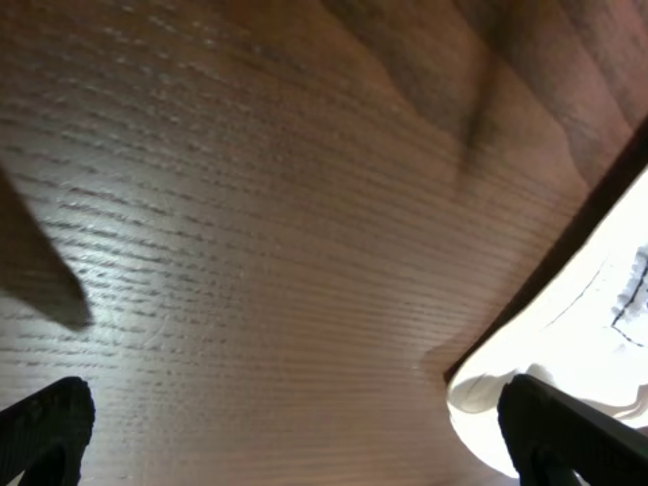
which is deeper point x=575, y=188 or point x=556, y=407 Point x=575, y=188
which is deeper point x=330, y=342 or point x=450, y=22 Point x=330, y=342
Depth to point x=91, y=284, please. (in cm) About 9.3 centimeters
